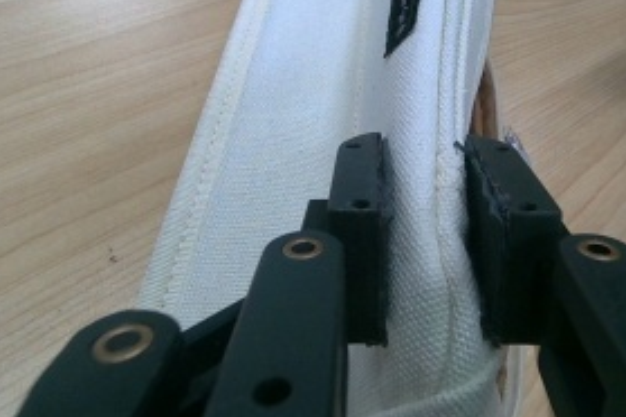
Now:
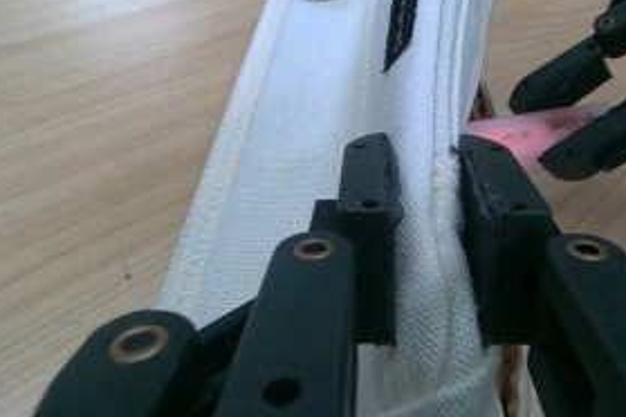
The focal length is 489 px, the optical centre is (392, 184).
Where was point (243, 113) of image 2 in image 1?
[235, 84]
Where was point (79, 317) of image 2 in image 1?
[60, 303]
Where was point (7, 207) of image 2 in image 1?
out of view
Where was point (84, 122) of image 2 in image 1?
[61, 93]
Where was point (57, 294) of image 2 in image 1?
[35, 279]
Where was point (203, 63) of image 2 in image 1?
[190, 32]
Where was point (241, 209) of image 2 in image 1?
[234, 187]
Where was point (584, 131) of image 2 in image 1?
moved
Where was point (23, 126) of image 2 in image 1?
out of view
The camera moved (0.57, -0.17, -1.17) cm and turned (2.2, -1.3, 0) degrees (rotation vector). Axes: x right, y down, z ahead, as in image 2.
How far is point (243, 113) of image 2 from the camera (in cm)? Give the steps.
In image 1: (235, 84)
Lens distortion: small
Without the rotation = (235, 84) rotated by (-2.2, 1.3, 0) degrees = (248, 104)
Disparity in y = 104 − 113 = -9 px, too small to triangulate
Depth ≈ 20.8 cm
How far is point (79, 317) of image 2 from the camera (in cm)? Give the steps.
In image 1: (60, 303)
Lens distortion: small
Without the rotation = (60, 303) rotated by (-2.2, 1.3, 0) degrees = (73, 321)
Disparity in x = 73 − 79 = -6 px, too small to triangulate
Depth ≈ 15.8 cm
